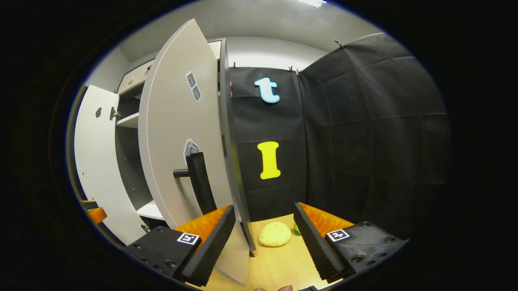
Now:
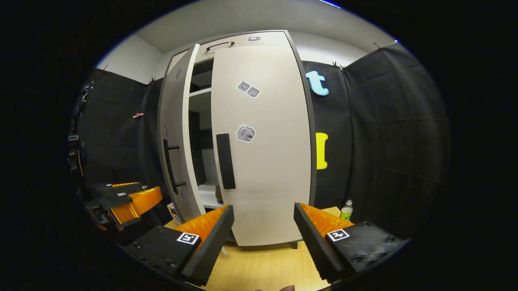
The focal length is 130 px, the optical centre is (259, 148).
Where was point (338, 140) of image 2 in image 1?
[290, 147]
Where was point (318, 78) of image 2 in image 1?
[270, 85]
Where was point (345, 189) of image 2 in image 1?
[305, 196]
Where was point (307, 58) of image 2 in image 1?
[262, 64]
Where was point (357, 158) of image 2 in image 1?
[312, 164]
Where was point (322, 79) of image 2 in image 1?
[274, 85]
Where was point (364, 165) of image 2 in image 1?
[320, 170]
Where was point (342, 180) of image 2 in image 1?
[300, 187]
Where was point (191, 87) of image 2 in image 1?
[140, 103]
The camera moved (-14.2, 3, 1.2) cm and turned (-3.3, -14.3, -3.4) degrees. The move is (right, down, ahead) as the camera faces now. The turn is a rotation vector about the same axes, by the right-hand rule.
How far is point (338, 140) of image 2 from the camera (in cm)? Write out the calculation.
In image 1: (290, 147)
Lens distortion: too large to triangulate
Depth by eye ≈ 88.8 cm
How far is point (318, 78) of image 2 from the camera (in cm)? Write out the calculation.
In image 1: (270, 85)
Lens distortion: too large to triangulate
Depth by eye ≈ 85.3 cm
